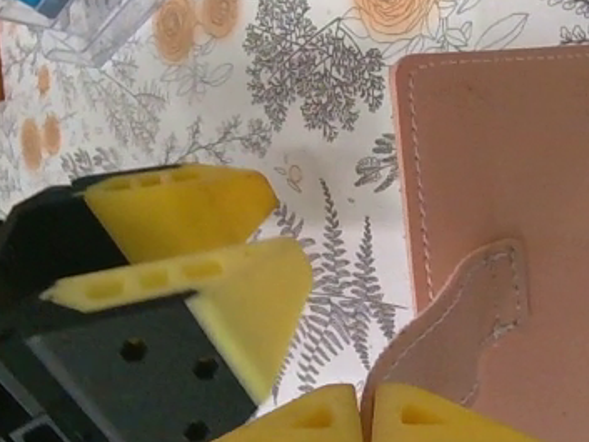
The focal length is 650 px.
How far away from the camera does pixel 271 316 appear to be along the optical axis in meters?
0.168

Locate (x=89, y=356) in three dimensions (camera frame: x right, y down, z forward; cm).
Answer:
(-4.5, 3.0, 15.2)

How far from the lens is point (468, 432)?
0.075 m

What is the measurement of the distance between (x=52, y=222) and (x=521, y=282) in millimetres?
155

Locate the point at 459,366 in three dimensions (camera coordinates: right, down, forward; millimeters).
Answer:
(31, 27, 121)

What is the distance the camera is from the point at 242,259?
0.556ft

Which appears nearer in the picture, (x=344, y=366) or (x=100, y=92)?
(x=344, y=366)

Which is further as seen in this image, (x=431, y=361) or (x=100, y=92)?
(x=100, y=92)

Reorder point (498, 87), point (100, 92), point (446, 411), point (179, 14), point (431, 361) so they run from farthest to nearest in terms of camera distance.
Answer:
1. point (100, 92)
2. point (179, 14)
3. point (498, 87)
4. point (431, 361)
5. point (446, 411)

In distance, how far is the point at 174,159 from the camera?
1.144 ft

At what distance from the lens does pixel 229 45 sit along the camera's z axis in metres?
0.301

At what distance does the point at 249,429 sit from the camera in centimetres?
8.0

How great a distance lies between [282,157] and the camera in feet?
0.927

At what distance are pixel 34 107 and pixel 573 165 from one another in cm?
42.7

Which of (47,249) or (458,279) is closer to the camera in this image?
(458,279)

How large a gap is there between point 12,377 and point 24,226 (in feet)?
0.255

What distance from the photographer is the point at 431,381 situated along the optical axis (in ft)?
0.364

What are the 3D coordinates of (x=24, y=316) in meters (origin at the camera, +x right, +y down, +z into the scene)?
(-0.062, 0.022, 0.160)

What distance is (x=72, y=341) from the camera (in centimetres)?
15.0

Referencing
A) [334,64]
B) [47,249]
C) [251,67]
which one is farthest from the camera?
[251,67]

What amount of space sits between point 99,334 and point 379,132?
0.129 m

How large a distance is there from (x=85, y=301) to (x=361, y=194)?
0.120 meters

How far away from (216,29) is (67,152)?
0.189 meters
